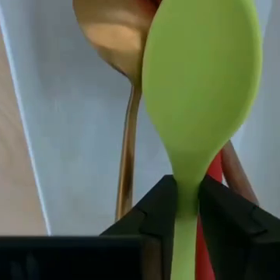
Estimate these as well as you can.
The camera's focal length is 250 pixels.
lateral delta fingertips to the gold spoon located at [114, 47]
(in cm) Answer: left 2.8
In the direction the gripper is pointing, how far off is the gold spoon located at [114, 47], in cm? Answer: 0.6
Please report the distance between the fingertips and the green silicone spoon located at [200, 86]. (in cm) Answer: 4.3
